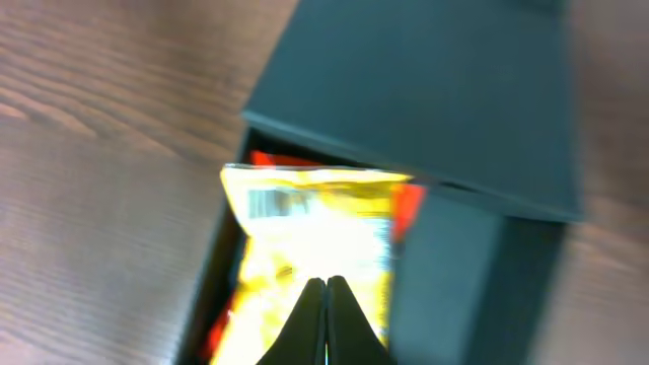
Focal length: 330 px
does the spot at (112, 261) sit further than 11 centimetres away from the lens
yes
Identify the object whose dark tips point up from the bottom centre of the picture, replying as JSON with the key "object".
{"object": "gripper jaws"}
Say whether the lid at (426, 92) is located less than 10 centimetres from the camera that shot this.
no
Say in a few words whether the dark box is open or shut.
It is open
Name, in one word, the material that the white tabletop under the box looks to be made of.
Wood (brown)
